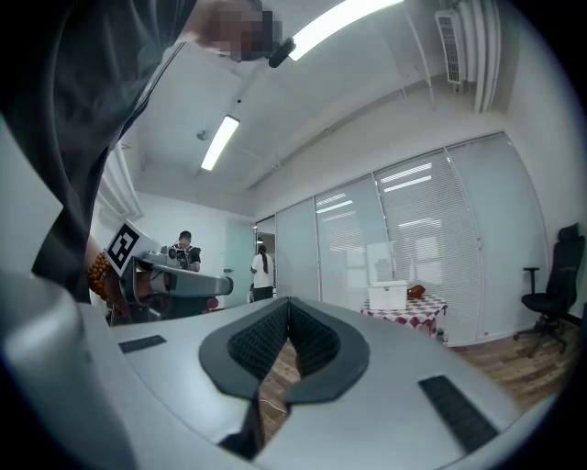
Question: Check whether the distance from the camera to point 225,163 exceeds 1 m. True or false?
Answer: true

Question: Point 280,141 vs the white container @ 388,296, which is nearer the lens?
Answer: the white container @ 388,296

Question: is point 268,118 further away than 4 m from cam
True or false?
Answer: false

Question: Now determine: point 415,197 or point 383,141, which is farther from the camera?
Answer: point 383,141

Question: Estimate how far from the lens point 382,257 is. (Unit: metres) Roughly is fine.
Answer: about 1.6 m

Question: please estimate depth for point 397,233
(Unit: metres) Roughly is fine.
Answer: about 1.5 m

